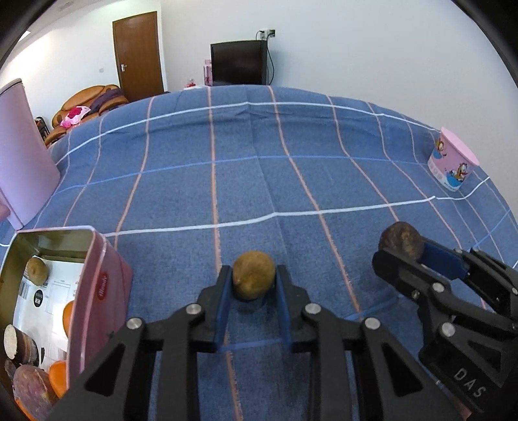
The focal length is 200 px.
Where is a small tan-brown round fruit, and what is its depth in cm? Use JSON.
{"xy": [253, 274], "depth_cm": 10.5}
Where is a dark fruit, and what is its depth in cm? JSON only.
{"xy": [401, 241], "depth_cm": 9.8}
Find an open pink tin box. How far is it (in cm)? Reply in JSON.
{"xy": [97, 282], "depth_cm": 8.1}
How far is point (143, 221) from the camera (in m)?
0.15
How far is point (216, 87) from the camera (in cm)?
23.7
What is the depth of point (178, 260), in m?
0.13
